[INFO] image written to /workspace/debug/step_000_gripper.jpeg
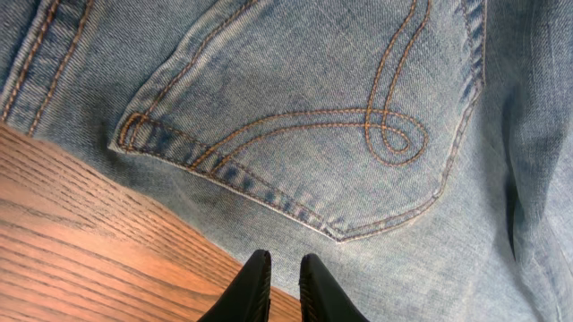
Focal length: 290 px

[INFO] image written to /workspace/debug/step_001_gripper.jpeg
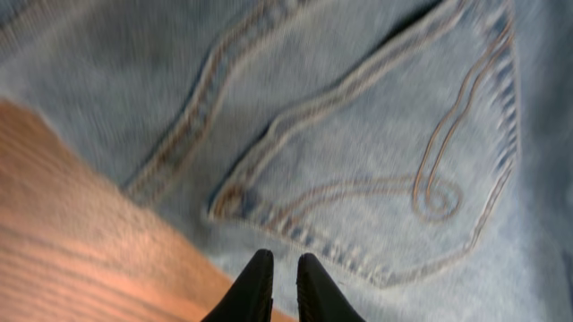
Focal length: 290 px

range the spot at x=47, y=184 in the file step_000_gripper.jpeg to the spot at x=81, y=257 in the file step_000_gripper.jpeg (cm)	4.4
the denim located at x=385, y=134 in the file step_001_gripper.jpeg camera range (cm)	16.4
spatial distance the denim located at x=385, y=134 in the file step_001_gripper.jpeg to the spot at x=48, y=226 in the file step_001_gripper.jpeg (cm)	18.2
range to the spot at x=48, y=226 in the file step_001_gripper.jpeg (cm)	14.3
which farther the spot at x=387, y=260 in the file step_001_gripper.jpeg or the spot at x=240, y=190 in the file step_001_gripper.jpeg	spot at x=387, y=260 in the file step_001_gripper.jpeg
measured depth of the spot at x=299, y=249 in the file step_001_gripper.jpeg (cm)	17.4
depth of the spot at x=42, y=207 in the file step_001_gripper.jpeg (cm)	14.0
